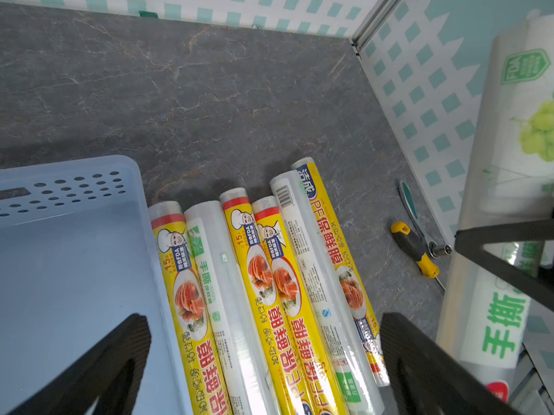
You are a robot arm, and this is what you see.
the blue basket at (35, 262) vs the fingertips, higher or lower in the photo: higher
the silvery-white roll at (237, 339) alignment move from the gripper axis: left by 25 mm / down by 160 mm
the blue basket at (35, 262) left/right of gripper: left
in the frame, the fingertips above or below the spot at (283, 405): above
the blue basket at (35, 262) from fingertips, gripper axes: left by 231 mm / down by 84 mm / forward by 128 mm
